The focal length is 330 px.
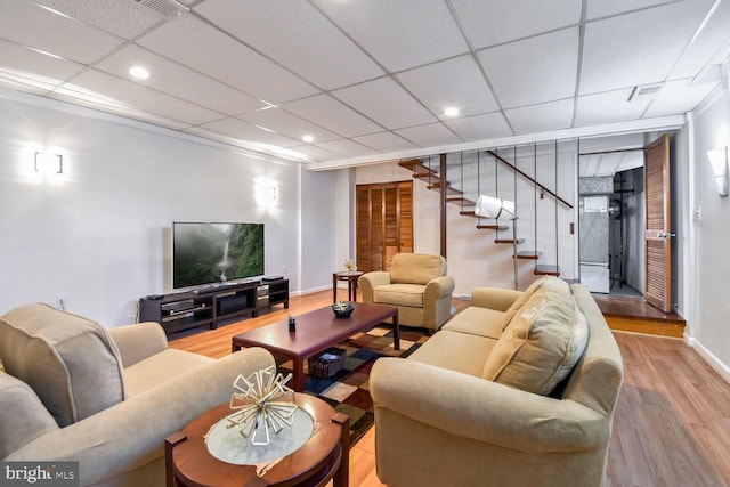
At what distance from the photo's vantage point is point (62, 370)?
109cm

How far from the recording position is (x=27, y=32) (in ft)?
7.11

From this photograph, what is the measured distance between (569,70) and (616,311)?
290 centimetres

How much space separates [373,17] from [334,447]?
226 centimetres

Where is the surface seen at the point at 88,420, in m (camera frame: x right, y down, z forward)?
(-0.91, 0.58, 1.09)

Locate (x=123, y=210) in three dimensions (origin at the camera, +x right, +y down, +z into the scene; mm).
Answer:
(-2754, -378, 3773)

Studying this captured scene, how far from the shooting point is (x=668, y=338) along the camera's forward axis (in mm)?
3670

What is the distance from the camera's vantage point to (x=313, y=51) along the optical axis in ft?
7.88

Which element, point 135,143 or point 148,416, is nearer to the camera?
point 148,416

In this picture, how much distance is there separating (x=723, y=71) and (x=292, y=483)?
4.01 meters

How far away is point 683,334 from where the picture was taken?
3.59 meters

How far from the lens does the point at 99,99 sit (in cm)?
329

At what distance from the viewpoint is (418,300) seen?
150 inches

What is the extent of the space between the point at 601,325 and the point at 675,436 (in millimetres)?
1049

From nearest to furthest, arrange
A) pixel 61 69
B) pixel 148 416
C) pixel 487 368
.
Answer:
pixel 148 416 < pixel 487 368 < pixel 61 69

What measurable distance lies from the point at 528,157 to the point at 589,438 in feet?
16.8

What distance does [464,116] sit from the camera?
148 inches

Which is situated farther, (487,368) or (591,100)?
(591,100)

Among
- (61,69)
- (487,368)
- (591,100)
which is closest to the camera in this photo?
(487,368)

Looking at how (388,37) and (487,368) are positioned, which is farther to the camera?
(388,37)

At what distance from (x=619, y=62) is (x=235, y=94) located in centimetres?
324

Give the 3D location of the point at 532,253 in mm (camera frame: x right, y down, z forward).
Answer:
(2666, 164, 5273)

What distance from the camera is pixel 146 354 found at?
2084 millimetres
